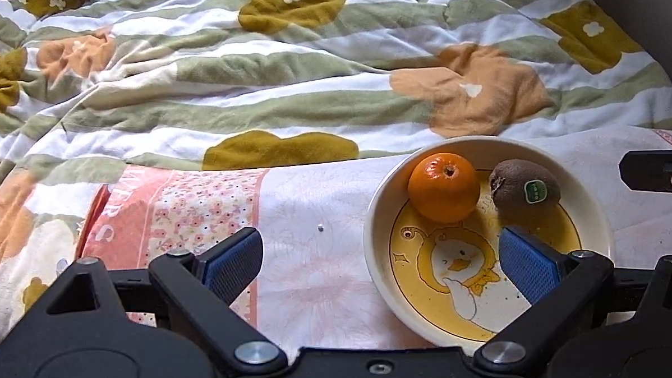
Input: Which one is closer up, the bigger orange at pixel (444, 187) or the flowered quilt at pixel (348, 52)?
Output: the bigger orange
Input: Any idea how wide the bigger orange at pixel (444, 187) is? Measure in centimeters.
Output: 5.6 centimetres
